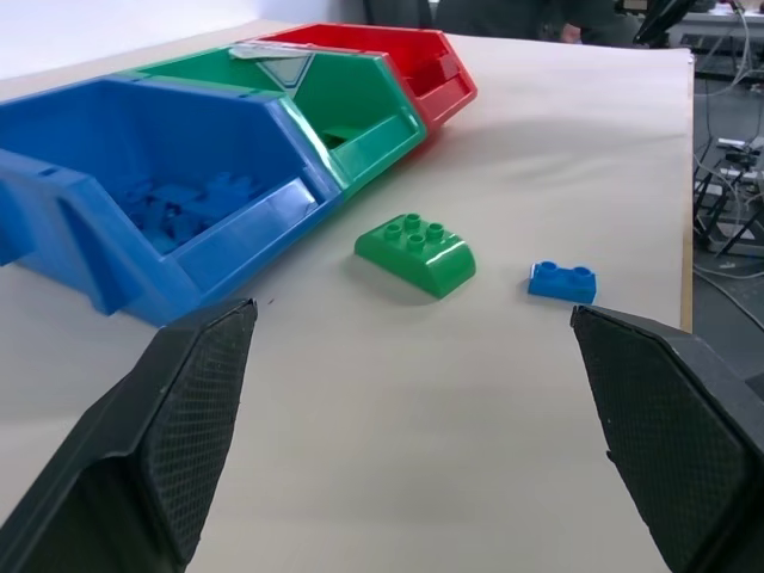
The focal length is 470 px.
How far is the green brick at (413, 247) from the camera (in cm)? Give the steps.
Actual span ≈ 5.7 cm
Edges: (377, 227), (469, 277)
Apparent span = √((469 - 377)² + (277 - 227)²) = 105 px
Depth = focal length × actual span / apparent span = 470 × 5.7 / 105 = 25.5 cm
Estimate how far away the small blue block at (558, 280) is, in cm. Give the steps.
Actual span ≈ 3.1 cm
Edges: (531, 276), (596, 287)
Apparent span = √((596 - 531)² + (287 - 276)²) = 66 px
Depth = focal length × actual span / apparent span = 470 × 3.1 / 66 = 22.1 cm
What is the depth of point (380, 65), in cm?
33.5
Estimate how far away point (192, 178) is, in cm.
30.3
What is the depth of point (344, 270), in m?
0.26
